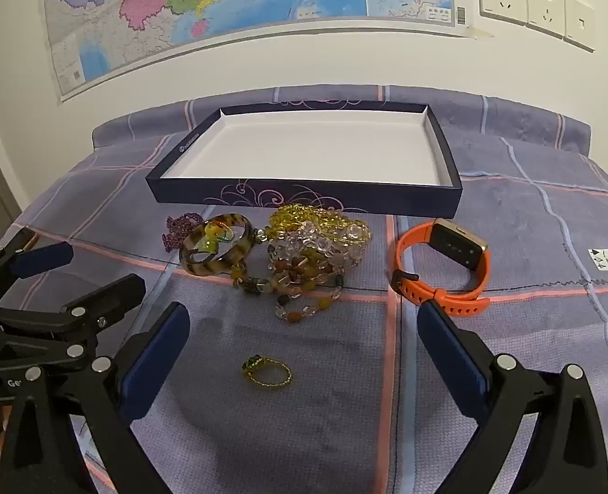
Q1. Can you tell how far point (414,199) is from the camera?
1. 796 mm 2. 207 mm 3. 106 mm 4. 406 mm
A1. 2

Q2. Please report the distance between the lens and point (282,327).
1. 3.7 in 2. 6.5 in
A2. 2

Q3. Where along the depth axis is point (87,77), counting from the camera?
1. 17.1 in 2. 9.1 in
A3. 1

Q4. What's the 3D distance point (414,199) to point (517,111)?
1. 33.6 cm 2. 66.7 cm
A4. 1

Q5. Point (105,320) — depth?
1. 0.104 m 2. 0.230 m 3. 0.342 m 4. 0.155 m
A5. 1

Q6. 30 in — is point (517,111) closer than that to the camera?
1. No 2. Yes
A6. 2

